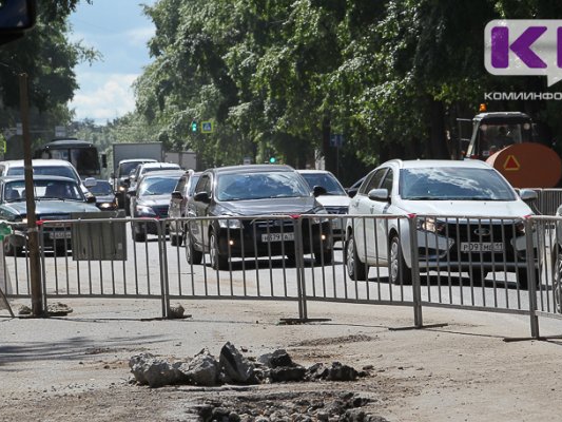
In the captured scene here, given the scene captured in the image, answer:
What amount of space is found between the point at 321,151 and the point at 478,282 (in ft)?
206

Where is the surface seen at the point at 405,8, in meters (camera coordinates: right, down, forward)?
(3.32, -5.40, 41.84)

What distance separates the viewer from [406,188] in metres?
19.4

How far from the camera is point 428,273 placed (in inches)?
543

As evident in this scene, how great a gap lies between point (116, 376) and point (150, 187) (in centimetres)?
2882

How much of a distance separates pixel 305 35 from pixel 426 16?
1219 cm

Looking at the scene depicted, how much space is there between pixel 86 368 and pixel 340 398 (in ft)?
8.81

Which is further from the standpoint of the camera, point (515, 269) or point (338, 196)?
point (338, 196)

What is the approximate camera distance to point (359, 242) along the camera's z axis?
572 inches

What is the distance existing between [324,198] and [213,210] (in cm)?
712

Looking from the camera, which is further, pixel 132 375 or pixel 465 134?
pixel 465 134

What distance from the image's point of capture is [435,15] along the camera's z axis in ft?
127

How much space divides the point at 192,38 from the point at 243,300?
2235 inches

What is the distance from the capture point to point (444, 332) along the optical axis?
12999 mm

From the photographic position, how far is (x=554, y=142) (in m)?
50.0

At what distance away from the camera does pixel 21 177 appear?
1224 inches

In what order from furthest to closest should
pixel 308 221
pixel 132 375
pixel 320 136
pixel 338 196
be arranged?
pixel 320 136 → pixel 338 196 → pixel 308 221 → pixel 132 375

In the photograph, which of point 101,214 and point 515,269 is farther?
point 101,214

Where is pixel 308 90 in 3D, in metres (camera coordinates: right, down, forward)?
(1.00, -4.41, 57.22)

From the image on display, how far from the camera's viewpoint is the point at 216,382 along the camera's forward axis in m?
10.2

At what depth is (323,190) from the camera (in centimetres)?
2556

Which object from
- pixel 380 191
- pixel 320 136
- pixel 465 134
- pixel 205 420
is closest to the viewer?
pixel 205 420

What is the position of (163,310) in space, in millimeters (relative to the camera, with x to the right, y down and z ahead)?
(-1177, 1002, 15751)
